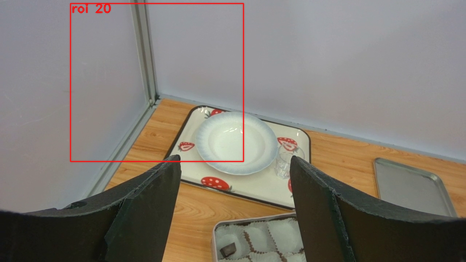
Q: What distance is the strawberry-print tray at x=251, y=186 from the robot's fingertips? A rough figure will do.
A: Roughly 42 cm.
